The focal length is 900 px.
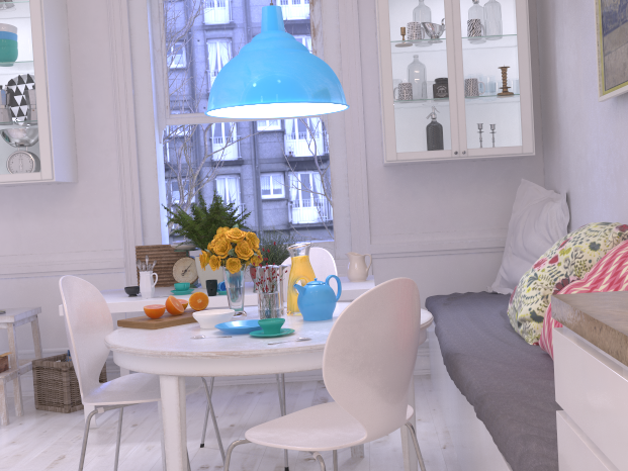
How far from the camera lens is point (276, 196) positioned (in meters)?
8.66

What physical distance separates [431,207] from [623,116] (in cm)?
183

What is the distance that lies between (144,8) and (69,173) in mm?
1063

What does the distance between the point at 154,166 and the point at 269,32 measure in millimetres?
2105

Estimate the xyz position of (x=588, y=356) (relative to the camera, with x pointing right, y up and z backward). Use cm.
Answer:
(45, -20, -145)

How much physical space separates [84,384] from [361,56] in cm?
284

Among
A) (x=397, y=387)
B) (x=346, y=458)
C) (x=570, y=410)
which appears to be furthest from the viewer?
(x=346, y=458)

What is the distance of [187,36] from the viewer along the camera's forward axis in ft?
17.8

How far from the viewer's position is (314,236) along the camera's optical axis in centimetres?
865

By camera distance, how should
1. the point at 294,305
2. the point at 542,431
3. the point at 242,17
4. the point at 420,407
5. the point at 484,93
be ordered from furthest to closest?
the point at 242,17, the point at 484,93, the point at 420,407, the point at 294,305, the point at 542,431

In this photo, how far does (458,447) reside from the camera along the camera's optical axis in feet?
11.4

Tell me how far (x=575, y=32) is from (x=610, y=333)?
326 cm

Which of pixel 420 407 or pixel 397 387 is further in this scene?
pixel 420 407

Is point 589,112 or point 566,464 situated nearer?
point 566,464

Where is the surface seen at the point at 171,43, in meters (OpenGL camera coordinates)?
(-0.85, 1.15, -5.45)

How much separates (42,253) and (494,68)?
2.82 meters

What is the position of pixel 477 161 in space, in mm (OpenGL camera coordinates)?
(963, 437, -5222)

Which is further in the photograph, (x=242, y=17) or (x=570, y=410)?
(x=242, y=17)

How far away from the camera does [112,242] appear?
17.6 feet

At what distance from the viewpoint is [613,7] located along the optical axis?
3.37 m

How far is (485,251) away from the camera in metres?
5.23

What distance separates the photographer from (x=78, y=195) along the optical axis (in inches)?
211

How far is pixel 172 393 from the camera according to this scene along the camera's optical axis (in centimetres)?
274
